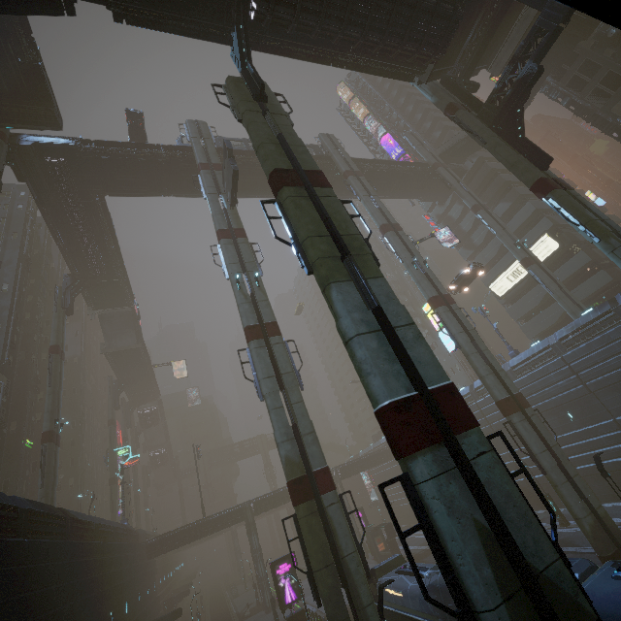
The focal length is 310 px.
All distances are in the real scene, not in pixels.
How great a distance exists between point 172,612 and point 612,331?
48623mm

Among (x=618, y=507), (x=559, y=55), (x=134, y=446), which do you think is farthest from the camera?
(x=134, y=446)

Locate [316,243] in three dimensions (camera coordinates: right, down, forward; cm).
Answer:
(19, -206, 948)

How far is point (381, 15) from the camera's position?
16.0m

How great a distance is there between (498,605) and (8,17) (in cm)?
3648

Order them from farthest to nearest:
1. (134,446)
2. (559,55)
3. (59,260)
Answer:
(134,446), (59,260), (559,55)

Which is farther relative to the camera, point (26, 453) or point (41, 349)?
point (41, 349)

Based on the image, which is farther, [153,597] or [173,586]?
[173,586]

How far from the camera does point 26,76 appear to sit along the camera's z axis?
2275cm

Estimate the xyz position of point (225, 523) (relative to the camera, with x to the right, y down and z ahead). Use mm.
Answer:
(-11288, 28316, 41281)

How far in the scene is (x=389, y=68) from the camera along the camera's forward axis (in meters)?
19.9

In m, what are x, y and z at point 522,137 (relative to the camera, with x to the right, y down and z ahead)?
(12.92, -10.55, 18.92)

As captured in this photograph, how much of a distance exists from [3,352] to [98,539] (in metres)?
23.1

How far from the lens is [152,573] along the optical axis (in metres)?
40.0

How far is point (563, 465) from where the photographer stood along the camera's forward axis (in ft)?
63.8

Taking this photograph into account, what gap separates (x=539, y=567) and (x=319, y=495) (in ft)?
35.2

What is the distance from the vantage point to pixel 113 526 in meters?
27.5

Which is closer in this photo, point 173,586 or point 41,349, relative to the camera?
point 41,349

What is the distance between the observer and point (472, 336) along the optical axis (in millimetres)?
23891

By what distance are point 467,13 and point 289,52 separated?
1241cm

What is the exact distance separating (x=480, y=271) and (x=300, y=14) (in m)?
26.6

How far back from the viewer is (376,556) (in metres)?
38.9

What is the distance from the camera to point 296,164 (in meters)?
11.7
